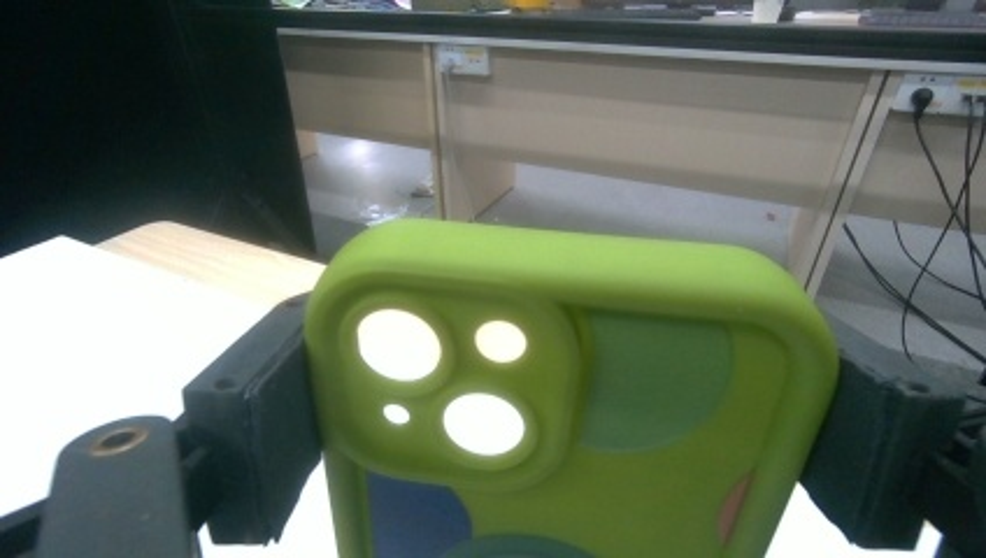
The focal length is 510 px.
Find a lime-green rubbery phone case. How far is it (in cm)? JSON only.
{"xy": [573, 382], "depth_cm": 7.4}
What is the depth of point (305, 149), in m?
2.697
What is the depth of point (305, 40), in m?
1.754
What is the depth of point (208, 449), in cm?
6.7
